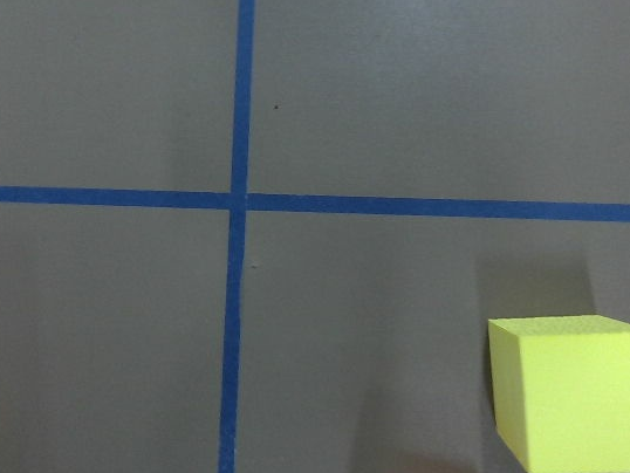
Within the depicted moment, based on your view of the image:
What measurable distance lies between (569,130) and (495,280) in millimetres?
95

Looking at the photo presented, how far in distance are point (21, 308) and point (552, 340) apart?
11.81 inches

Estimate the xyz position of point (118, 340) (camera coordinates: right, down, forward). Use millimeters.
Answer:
(-117, 62, 327)

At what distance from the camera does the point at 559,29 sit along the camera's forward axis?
306 mm

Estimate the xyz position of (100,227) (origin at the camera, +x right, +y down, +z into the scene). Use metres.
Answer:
(-0.130, -0.005, 0.329)

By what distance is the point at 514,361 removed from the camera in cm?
25.7

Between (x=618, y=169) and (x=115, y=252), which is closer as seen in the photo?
(x=618, y=169)

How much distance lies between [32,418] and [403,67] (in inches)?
12.05

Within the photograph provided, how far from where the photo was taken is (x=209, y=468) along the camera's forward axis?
1.047ft

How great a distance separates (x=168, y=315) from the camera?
0.324 m

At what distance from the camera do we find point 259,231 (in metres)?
0.320

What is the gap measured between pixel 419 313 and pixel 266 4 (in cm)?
20.5

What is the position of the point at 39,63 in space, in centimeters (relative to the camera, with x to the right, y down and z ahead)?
(-17.2, -10.8, 33.5)

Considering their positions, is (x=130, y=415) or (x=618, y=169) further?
(x=130, y=415)

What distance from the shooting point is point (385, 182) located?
31.4cm

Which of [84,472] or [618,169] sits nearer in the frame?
[618,169]

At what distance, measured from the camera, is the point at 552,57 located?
12.04 inches

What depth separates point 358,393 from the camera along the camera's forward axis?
31.3cm

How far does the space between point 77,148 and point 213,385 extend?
16.6 centimetres

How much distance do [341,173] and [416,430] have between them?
0.501 ft

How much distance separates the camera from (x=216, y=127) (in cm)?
32.3
